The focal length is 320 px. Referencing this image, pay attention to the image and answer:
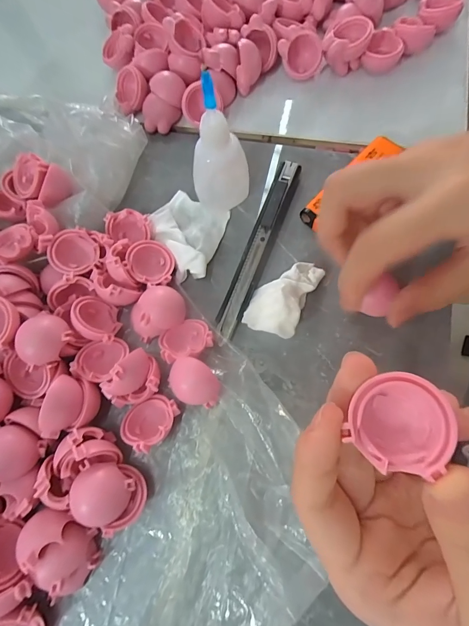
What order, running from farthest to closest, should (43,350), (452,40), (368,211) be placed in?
(452,40) > (43,350) > (368,211)

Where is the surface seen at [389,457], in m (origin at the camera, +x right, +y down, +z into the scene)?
(0.048, 0.045, 0.100)

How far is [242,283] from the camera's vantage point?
208 millimetres

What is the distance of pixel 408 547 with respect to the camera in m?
0.12

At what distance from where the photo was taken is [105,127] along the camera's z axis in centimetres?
21.2

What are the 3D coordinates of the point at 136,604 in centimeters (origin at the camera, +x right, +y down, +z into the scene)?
(-5.0, 14.9, 16.6)

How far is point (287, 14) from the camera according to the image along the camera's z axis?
258mm

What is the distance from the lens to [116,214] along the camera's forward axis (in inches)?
8.48

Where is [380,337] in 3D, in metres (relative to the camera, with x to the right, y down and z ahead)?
(0.088, 0.015, 0.196)

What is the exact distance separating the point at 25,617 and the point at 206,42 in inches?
14.75

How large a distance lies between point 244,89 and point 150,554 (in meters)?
0.31

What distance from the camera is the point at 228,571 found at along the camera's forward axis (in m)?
0.16

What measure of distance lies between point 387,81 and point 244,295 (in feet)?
0.68

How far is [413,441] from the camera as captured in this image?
0.334ft

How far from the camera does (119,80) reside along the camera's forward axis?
9.98 inches

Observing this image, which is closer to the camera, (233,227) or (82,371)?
(82,371)

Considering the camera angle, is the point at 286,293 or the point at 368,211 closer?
the point at 368,211

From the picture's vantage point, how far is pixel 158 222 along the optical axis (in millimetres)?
217

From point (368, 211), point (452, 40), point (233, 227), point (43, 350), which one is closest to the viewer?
point (368, 211)

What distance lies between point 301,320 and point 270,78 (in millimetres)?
201

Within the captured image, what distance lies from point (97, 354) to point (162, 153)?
161mm

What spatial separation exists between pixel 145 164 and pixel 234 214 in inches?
3.23

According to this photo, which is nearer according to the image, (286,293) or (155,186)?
(286,293)
